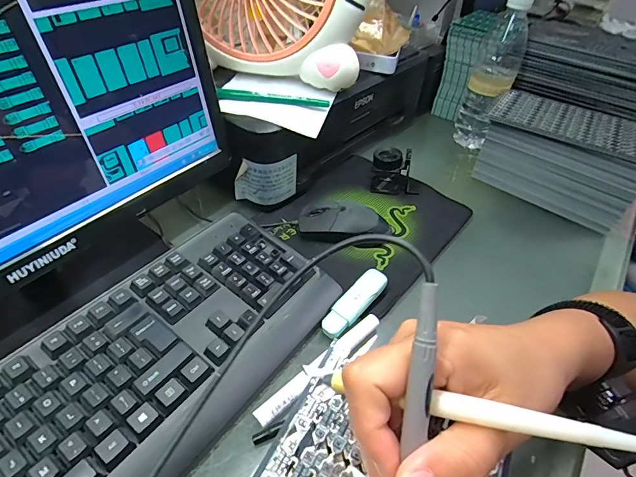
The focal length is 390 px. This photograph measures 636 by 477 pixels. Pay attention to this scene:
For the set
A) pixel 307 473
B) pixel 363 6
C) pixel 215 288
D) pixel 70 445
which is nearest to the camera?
pixel 307 473

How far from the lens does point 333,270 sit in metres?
0.416

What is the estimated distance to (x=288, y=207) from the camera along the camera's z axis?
0.513 meters

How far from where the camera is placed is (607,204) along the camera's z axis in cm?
47.7

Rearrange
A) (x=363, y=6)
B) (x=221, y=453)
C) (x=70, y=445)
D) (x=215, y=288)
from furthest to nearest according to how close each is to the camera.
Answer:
(x=363, y=6), (x=215, y=288), (x=221, y=453), (x=70, y=445)

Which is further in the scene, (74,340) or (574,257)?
(574,257)

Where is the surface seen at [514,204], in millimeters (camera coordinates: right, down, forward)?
(285, -49, 558)

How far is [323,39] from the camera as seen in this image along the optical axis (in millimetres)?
446

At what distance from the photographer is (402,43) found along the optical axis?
55.0 cm

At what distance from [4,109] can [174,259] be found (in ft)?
0.573

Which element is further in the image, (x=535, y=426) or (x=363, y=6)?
(x=363, y=6)

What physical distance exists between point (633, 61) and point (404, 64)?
30.9 centimetres

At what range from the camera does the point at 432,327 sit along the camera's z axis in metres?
0.154

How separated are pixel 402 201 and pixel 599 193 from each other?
23.9cm

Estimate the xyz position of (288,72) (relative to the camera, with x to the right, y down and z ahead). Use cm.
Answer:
(-3.6, -20.7, 48.1)

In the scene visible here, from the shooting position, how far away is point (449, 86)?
0.698 meters

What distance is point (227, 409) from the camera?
31.2cm

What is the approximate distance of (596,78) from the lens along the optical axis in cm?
53.2

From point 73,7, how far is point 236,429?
34.8 centimetres

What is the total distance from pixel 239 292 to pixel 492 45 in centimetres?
53.9

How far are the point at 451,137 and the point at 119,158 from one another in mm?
527

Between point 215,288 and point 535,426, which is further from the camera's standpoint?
point 215,288

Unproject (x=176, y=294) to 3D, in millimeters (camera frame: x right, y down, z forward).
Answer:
(-130, 51, 355)
